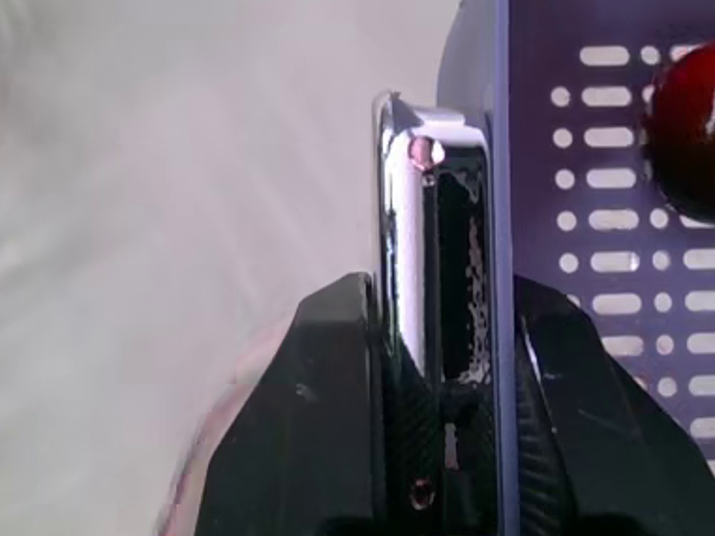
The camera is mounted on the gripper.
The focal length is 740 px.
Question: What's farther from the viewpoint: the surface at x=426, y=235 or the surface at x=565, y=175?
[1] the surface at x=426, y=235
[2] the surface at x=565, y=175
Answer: 2

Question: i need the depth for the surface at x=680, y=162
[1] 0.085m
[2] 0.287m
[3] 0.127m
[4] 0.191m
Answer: 3

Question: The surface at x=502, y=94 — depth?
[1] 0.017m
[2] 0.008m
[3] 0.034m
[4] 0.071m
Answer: 4

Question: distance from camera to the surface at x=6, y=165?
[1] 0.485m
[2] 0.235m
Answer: 2

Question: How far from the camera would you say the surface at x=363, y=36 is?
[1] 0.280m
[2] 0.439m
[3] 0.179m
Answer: 1

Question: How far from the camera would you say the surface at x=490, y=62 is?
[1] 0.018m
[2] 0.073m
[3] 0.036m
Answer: 2

